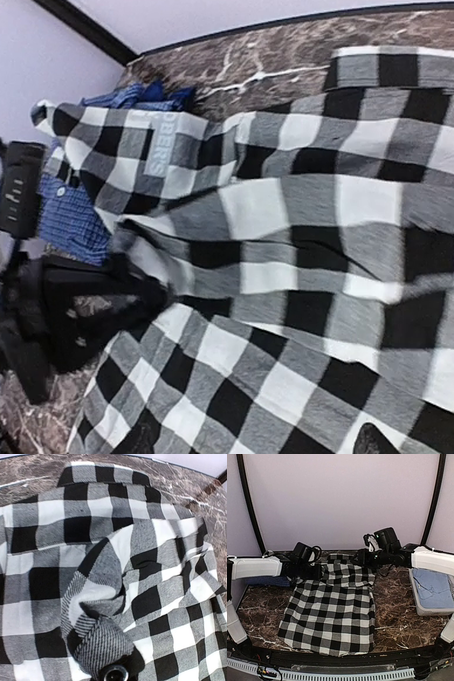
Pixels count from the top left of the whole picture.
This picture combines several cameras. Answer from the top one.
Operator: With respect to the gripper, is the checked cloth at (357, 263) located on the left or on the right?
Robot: right
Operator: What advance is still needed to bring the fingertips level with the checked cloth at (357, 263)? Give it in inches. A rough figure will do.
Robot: 7
